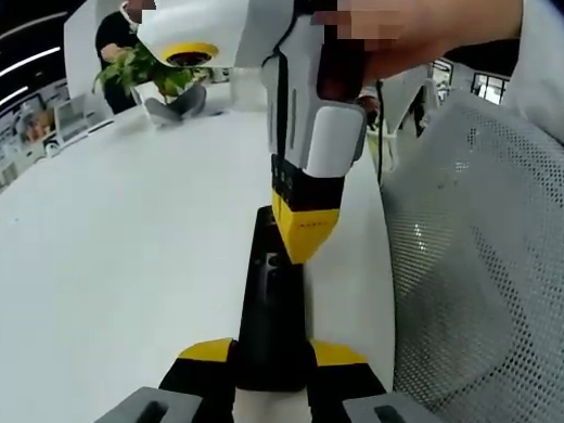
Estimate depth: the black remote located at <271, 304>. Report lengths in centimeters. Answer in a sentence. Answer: The camera is separated from the black remote located at <271, 304> by 12.8 cm.
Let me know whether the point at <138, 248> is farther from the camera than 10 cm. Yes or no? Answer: yes
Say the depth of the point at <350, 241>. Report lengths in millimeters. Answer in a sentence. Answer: Seen from the camera, the point at <350, 241> lies at a depth of 193 mm.
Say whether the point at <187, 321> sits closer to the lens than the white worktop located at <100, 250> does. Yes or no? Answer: yes
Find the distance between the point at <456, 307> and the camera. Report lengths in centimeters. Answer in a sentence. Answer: Measured from the camera, the point at <456, 307> is 10.2 cm away.
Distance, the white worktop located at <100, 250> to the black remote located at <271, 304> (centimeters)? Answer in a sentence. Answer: Between the white worktop located at <100, 250> and the black remote located at <271, 304>, the distance is 18.2 cm.
